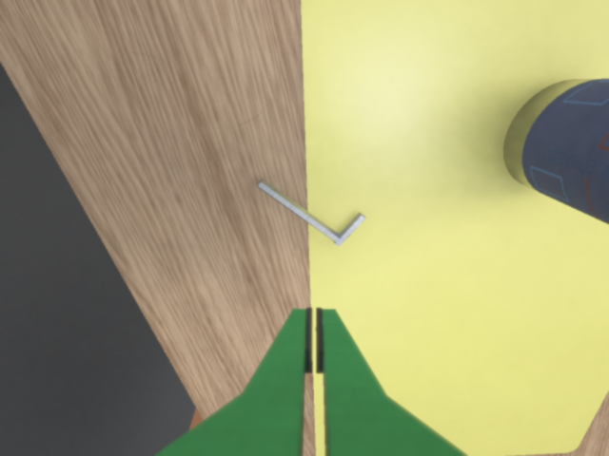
Q1. I want the one farther from the camera, the point at 452,275 or the point at 359,388. Answer in JSON.
A1. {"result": "point at 452,275"}

Q2. I want the one farther from the camera, the point at 575,359 or the point at 293,218. Answer in JSON.
A2. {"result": "point at 575,359"}

Q3. From this vantage point, how far off is the point at 257,192, in cm? Answer in JSON.
A3. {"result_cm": 16.9}

